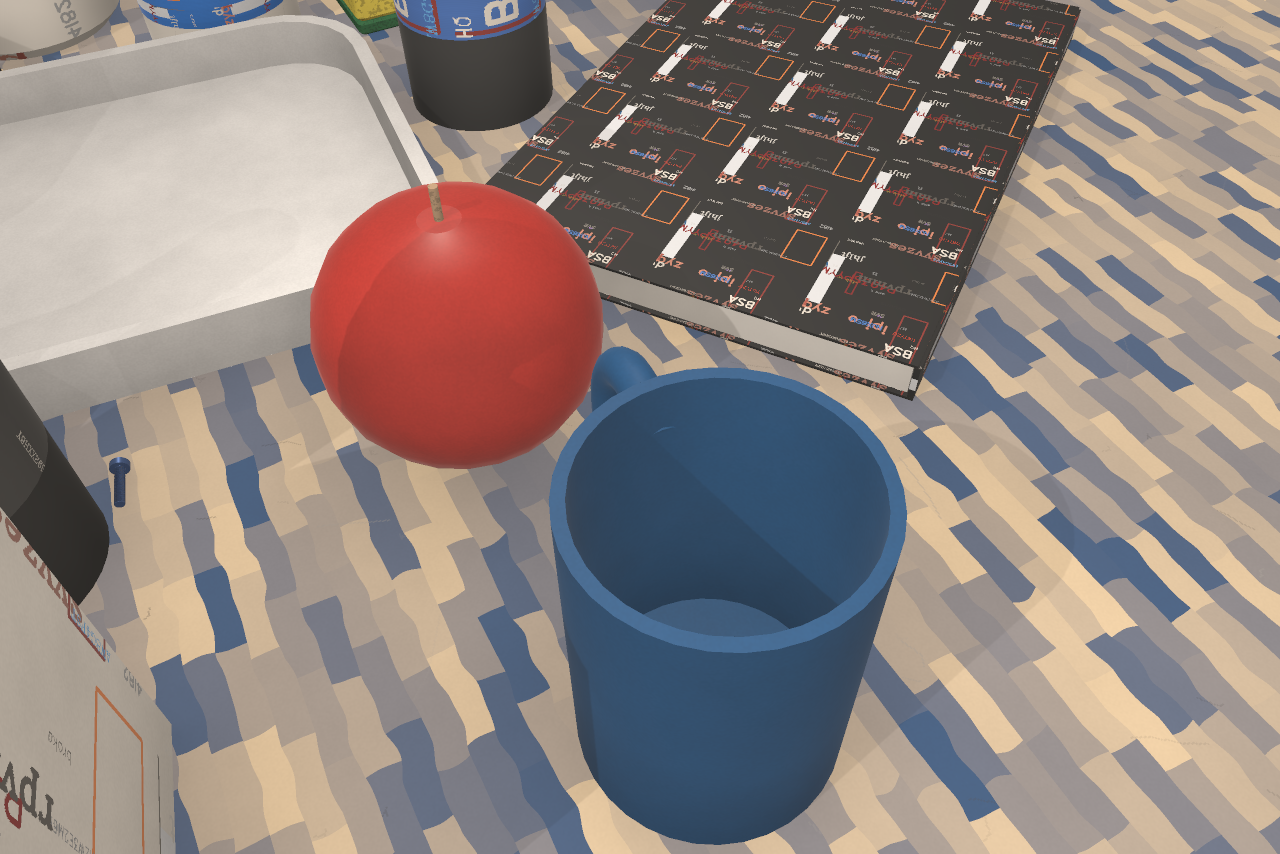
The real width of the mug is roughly 6 cm.
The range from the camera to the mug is 26 cm.
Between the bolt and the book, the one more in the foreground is the bolt.
